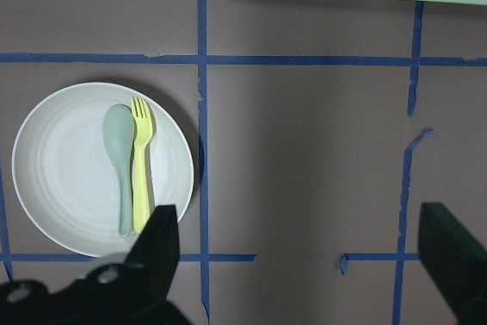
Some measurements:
Q1. Tell me if the plate at (x=65, y=182) is further right than the fingers. Write 1 for yes and 0 for no.
A1. 0

Q2. For this image, determine the depth of the plate at (x=65, y=182). Answer in millimeters. Answer in a sentence.
A2. Seen from the camera, the plate at (x=65, y=182) lies at a depth of 468mm.

Q3. How far ahead of the fingertips, along the gripper's axis, is the yellow fork at (x=139, y=107), in millimeters? Answer in a sentence.
A3. The axial distance from the jaws to the yellow fork at (x=139, y=107) is 280mm.

Q4. How far is the pale grey-green spoon at (x=119, y=126) from the end effector fingertips, in millimeters? Answer in a sentence.
A4. The pale grey-green spoon at (x=119, y=126) lies roughly 338mm from the fingertips.

Q5. need to line the fingers up with the yellow fork at (x=139, y=107), which way, left or right? Answer in a sentence.
A5. Compared with the jaws, the yellow fork at (x=139, y=107) is off to the left.

